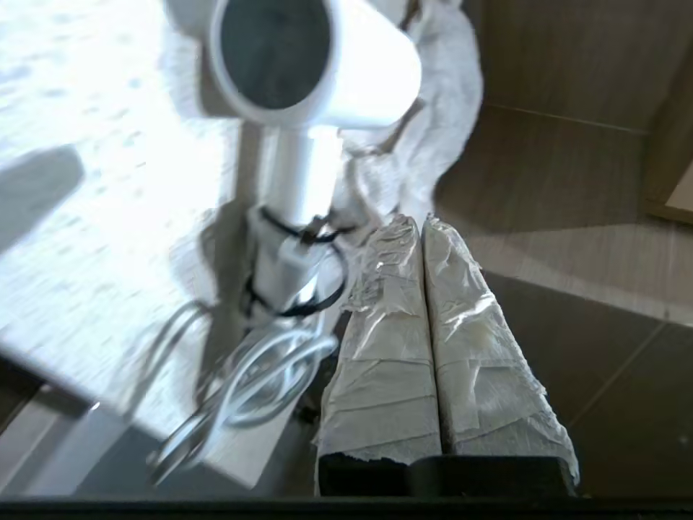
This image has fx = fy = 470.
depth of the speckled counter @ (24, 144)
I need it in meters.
Relative to the camera, the speckled counter @ (24, 144) sits at a depth of 0.153 m.
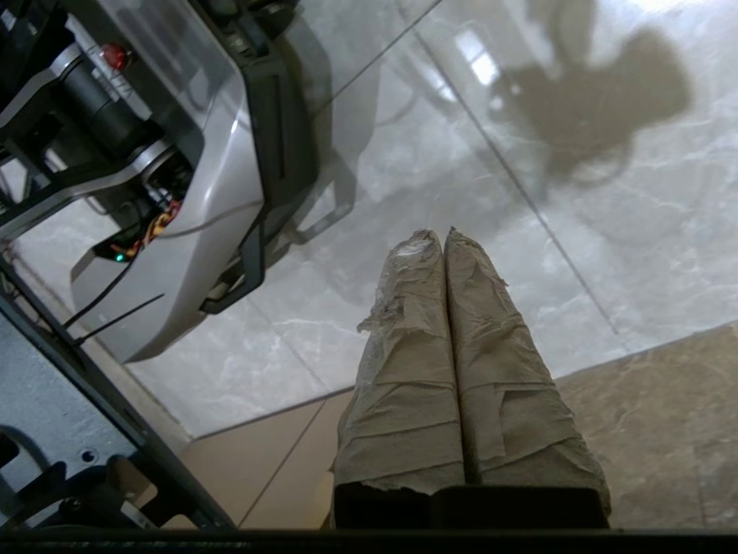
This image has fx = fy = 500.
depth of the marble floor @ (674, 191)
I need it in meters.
Relative to the camera, the marble floor @ (674, 191) sits at a depth of 0.614 m.
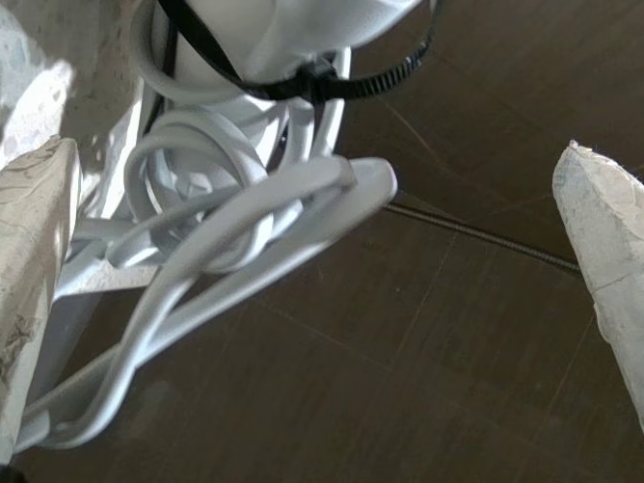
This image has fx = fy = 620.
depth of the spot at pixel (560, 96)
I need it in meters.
Relative to the camera, the spot at pixel (560, 96) sits at a depth of 0.506 m.
